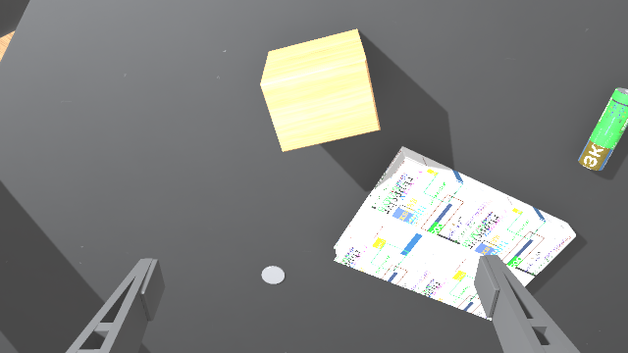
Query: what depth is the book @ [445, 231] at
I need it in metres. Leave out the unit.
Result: 0.456
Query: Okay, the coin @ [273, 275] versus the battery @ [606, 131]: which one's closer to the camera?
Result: battery
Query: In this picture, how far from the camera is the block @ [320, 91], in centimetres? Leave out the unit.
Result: 32.2
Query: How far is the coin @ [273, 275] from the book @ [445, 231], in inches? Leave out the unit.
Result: 7.3
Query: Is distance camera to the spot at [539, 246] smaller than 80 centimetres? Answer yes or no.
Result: Yes
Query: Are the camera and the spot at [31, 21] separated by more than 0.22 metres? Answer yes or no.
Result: Yes
